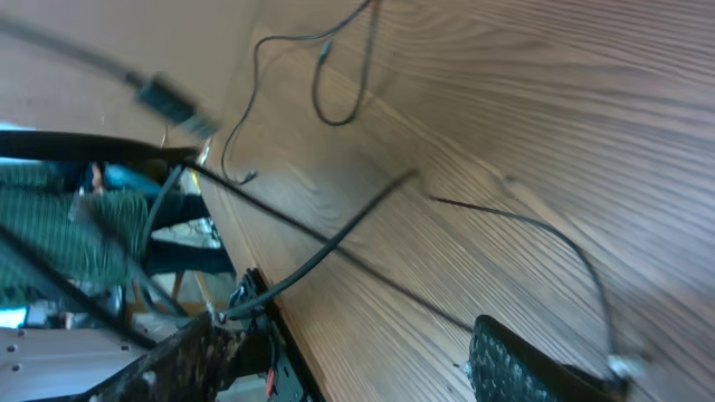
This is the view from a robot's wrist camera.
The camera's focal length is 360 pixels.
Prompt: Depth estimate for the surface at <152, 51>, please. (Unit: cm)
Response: Looks like 74.4 cm.

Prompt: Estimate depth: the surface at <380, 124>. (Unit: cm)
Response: The depth is 47.5 cm.

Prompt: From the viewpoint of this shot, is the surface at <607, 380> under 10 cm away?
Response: No

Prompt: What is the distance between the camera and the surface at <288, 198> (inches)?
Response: Somewhere near 24.0 in.

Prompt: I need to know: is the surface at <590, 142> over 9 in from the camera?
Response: Yes

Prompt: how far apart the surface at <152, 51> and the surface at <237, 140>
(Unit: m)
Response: It's about 0.244 m.

